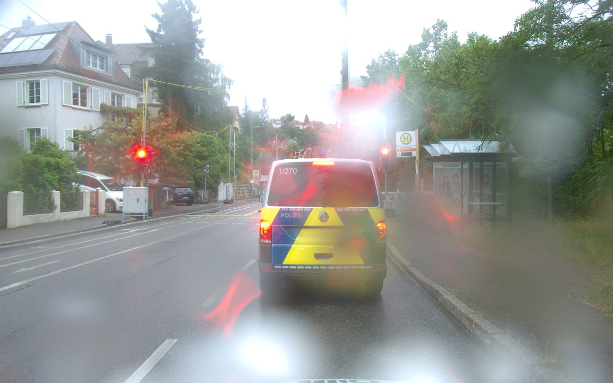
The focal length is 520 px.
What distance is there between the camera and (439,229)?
17.0m

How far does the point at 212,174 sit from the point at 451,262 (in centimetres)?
3541

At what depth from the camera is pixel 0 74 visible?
34.1 metres

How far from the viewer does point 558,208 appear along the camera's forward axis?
19969 mm

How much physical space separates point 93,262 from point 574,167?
1778cm

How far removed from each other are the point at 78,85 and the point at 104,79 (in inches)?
100

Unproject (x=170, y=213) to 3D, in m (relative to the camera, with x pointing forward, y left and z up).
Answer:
(28.06, 7.70, -1.28)

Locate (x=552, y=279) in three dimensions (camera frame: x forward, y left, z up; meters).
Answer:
(8.31, -3.88, -1.40)

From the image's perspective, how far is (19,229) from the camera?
1699 centimetres

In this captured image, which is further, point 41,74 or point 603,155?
point 41,74

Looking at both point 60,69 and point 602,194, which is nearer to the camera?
point 602,194

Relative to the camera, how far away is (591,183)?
17.2m

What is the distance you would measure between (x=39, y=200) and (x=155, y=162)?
9789 mm

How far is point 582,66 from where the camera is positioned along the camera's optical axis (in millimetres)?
11793

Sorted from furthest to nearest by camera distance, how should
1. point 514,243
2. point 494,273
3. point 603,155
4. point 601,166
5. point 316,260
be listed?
point 601,166 > point 603,155 > point 514,243 > point 494,273 > point 316,260

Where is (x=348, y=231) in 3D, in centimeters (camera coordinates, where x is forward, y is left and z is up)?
(702, -50, -57)

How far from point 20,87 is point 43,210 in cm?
1951

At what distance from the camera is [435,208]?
1895 cm

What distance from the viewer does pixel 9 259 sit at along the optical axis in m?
10.5

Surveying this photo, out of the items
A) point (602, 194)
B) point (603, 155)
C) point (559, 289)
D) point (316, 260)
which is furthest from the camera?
point (603, 155)

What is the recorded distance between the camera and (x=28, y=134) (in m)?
34.3

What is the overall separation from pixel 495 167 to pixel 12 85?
3154 centimetres

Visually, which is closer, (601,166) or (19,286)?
(19,286)
